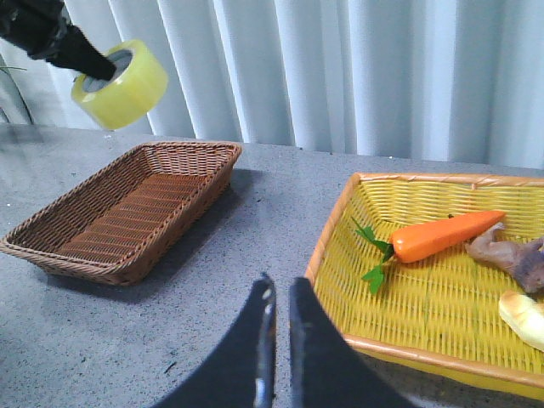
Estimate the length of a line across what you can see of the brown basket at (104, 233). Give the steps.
Physical size ≈ 34.2 cm
Edge pixels: (50, 272), (237, 145)
Apparent size = √((237 - 50)² + (272 - 145)²) = 226 px
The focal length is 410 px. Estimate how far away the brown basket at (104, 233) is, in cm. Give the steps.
Distance = focal length · physical size / apparent size = 410 · 34.2 / 226 = 62.0 cm
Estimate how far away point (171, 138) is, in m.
1.010
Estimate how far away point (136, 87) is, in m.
0.487
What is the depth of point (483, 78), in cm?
64.4
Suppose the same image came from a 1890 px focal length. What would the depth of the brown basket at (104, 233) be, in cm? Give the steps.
Distance = focal length · physical size / apparent size = 1890 · 34.2 / 226 = 286.0 cm
